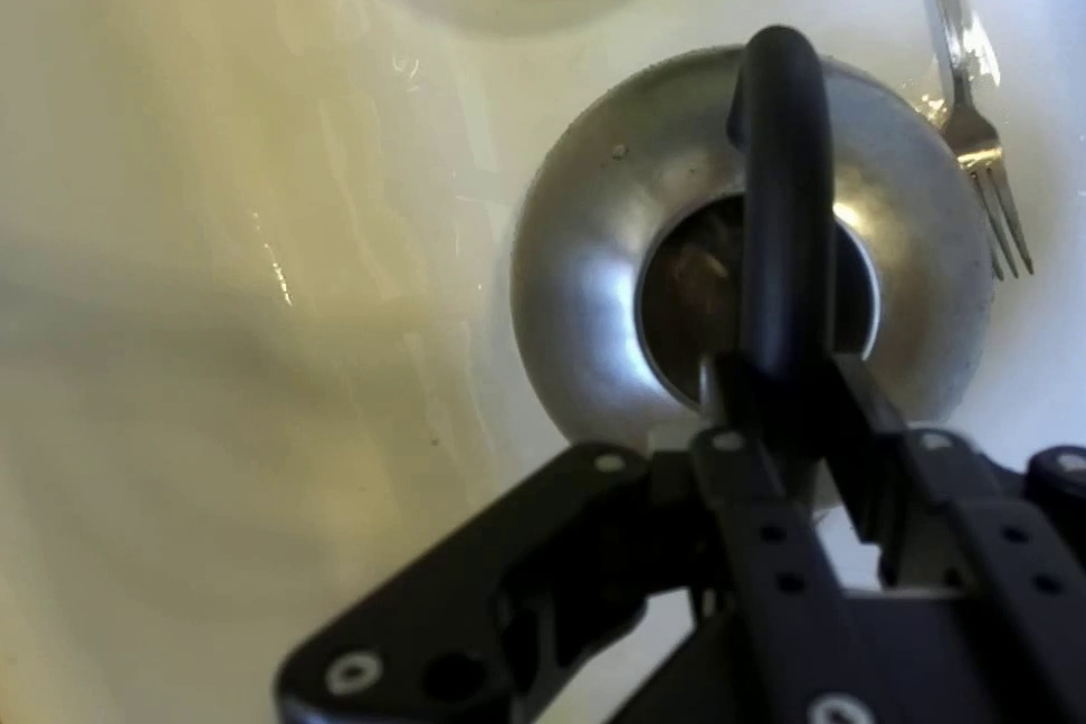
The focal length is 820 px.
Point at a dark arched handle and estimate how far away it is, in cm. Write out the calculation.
Pixel: (782, 139)
Opposite edges: (745, 205), (832, 200)
Apparent span = sqrt((832 - 745)^2 + (205 - 200)^2) = 87 px
Real span: about 1.6 cm
Depth = focal length * real span / apparent span = 820 * 1.6 / 87 = 15.1 cm
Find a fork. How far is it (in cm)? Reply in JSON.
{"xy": [970, 135], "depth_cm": 35.6}
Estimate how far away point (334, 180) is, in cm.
38.7
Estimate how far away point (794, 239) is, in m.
0.151
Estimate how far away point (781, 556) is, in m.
0.093
